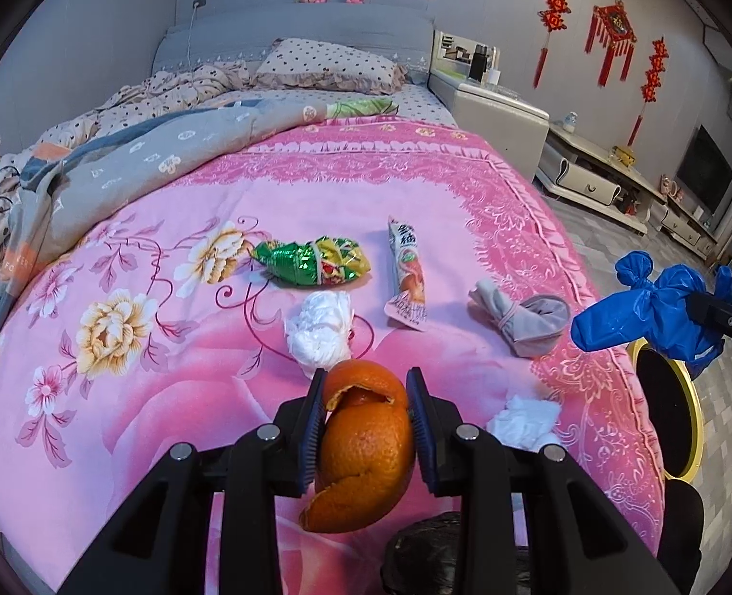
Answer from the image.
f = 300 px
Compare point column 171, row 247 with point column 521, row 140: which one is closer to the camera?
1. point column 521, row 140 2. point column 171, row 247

2

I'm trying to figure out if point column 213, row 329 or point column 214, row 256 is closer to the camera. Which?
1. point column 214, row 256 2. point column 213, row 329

2

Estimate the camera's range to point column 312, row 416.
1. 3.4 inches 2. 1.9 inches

1

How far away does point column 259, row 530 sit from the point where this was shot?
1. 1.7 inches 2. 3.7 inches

1

